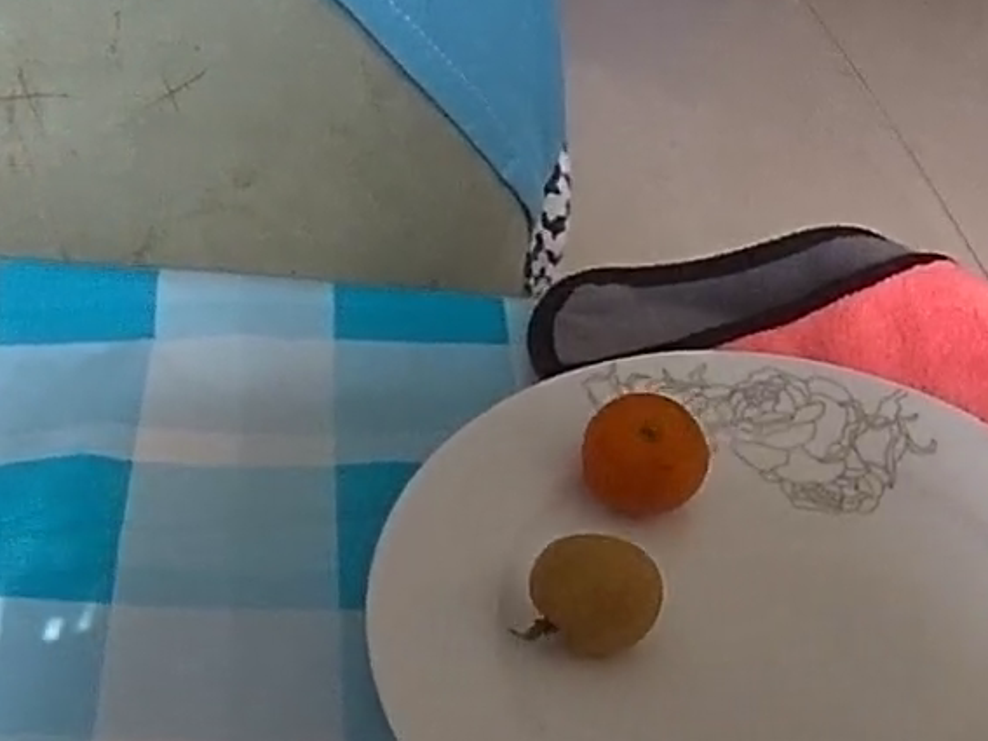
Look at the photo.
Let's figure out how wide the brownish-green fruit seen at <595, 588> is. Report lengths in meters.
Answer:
0.031
